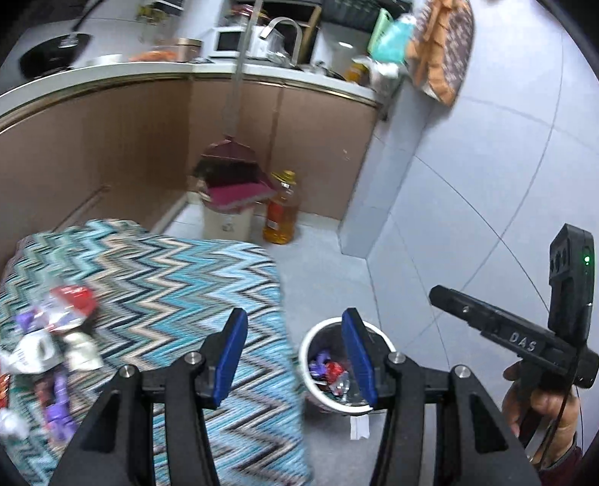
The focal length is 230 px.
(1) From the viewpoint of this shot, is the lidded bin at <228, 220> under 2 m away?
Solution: Yes.
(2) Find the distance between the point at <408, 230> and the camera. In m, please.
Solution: 0.828
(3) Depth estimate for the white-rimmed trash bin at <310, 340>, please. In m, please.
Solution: 0.489
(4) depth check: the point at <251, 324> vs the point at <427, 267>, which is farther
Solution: point at <427, 267>
